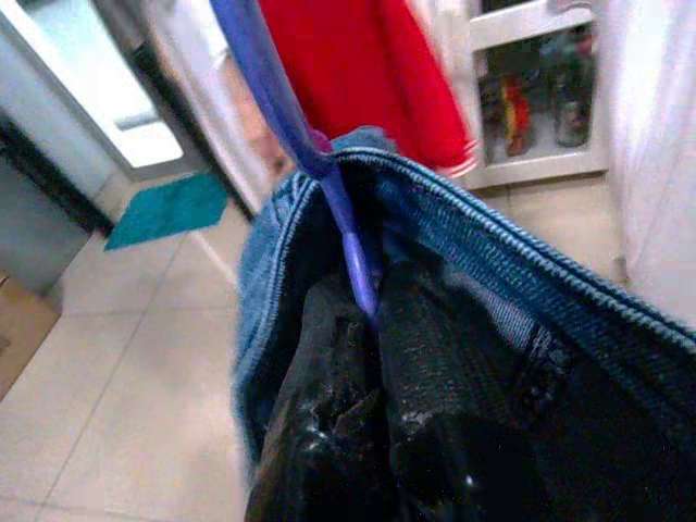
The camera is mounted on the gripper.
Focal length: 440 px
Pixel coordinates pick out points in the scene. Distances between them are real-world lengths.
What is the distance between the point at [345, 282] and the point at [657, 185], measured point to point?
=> 587 millimetres
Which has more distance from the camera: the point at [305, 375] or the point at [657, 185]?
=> the point at [657, 185]
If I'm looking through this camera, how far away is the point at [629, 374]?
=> 75 millimetres
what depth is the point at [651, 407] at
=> 75 millimetres
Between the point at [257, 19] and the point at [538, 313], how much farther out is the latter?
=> 25 millimetres
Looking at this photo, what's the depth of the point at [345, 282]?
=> 93 millimetres
